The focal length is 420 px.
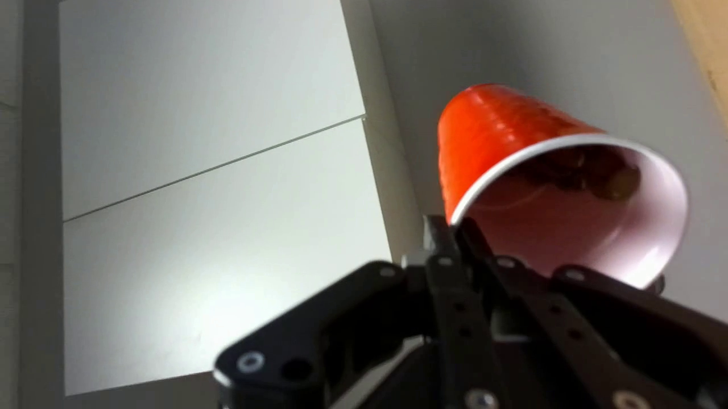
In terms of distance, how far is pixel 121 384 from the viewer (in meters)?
0.707

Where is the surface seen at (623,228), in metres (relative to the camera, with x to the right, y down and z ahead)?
(0.111, 0.010, 0.180)

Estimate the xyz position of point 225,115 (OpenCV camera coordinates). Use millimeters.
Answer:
(-240, -154, 707)

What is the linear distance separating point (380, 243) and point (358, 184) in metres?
0.092

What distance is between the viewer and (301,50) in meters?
0.670

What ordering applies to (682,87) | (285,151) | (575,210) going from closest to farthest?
1. (575,210)
2. (285,151)
3. (682,87)

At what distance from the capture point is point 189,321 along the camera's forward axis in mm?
671

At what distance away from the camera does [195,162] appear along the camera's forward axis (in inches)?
28.23

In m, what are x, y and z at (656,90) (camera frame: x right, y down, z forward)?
(0.555, -0.223, 0.802)

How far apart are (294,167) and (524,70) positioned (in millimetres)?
590

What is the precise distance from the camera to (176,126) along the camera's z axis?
750 millimetres

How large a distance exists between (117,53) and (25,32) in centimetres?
51.4

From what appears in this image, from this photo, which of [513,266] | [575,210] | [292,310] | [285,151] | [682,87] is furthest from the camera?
[682,87]

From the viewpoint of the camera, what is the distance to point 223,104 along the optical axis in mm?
714

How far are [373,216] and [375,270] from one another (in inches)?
18.32

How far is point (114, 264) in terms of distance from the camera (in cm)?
75.7

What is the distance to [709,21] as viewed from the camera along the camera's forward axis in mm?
480

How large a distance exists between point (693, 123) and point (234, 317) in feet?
2.860

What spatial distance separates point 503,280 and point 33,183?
124.5cm

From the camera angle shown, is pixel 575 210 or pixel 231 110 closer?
pixel 575 210

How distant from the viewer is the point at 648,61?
820 mm

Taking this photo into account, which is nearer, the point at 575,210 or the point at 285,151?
the point at 575,210
